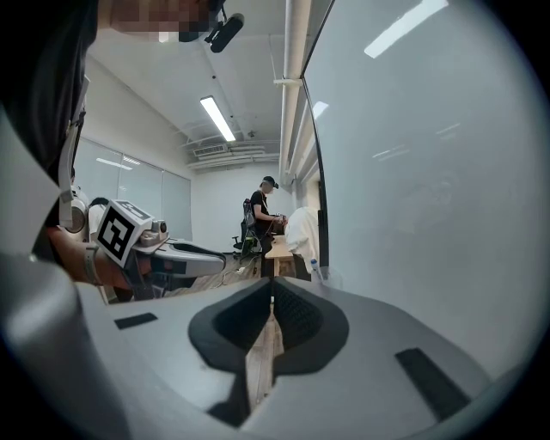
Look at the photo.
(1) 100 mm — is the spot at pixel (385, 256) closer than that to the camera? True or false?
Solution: False.
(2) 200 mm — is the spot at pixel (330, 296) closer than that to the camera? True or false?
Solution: True.
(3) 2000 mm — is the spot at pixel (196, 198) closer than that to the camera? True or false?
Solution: False.
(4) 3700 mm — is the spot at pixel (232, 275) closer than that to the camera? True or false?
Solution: True.
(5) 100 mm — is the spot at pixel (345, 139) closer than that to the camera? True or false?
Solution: False.
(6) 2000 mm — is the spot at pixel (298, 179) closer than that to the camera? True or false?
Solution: False.
